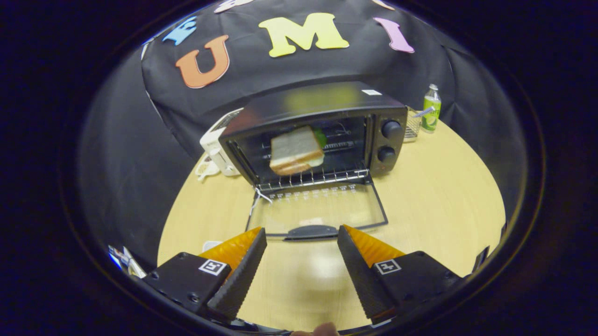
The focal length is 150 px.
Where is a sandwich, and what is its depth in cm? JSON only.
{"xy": [295, 150], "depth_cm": 28.0}
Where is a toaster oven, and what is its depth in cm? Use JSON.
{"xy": [311, 100], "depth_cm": 25.2}
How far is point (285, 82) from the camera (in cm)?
52.7
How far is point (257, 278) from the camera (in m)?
0.19
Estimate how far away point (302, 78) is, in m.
0.52
